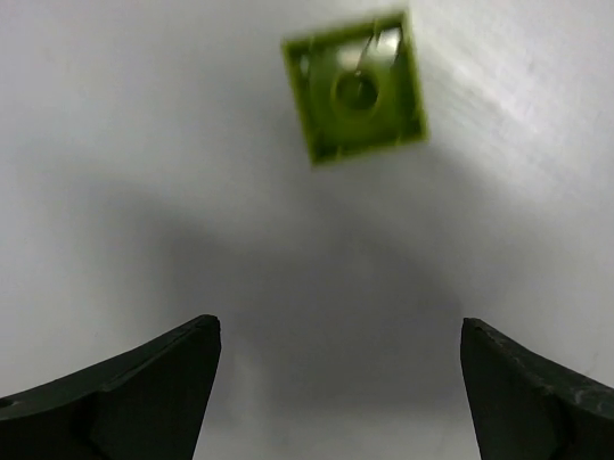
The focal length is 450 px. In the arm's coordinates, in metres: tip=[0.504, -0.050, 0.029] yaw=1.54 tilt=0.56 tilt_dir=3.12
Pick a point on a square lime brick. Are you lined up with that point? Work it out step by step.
Square lime brick: at (353, 73)
Spot straight below the gripper: (339, 314)
Error right in the picture: about 0.005 m
Error up in the picture: about 0.078 m
Picture right, in the arm's axes = (cos(yaw), sin(yaw)) = (cos(1.54), sin(1.54)) = (0.031, 1.000)
Picture up, in the arm's axes = (-sin(yaw), cos(yaw)) = (-1.000, 0.031)
Move = error right * picture right + error up * picture up = 0.005 * (0.031, 1.000) + 0.078 * (-1.000, 0.031) = (-0.078, 0.007) m
New position = tip + move = (0.504, -0.050) + (-0.078, 0.007) = (0.426, -0.043) m
Distance to move = sqrt((-0.078)^2 + 0.007^2) = 0.078 m
Lined up (within 0.02 m)? 0.078 >= 0.02, so no
